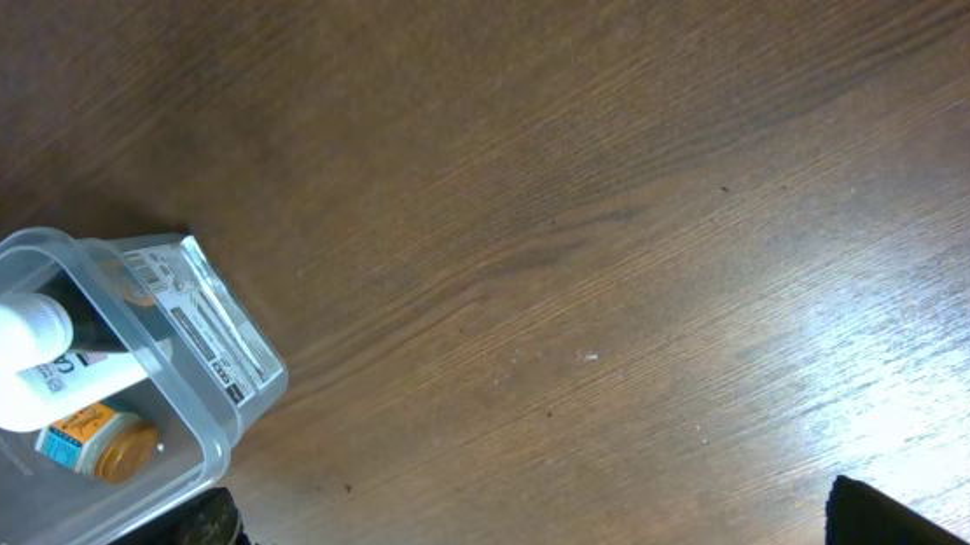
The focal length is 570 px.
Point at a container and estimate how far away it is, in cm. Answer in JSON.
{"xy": [39, 514], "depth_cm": 39.0}
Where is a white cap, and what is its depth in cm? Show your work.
Pixel: (20, 324)
Edges: (7, 296), (29, 368)
Size in the image = √((29 - 7)² + (368 - 296)²) = 75 px
Physical size ≈ 3.0 cm
Distance = focal length · physical size / size in the image = 570 · 3.0 / 75 = 22.8 cm
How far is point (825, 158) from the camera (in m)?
0.292
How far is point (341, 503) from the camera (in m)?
0.370
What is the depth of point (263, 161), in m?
0.315
